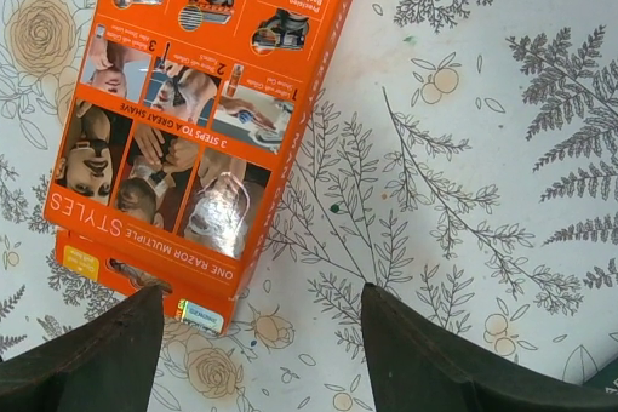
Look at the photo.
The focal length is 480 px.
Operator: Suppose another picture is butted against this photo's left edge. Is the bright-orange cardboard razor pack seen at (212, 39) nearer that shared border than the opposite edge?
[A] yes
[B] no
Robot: A
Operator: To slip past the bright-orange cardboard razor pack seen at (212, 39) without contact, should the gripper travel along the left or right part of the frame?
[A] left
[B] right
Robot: B
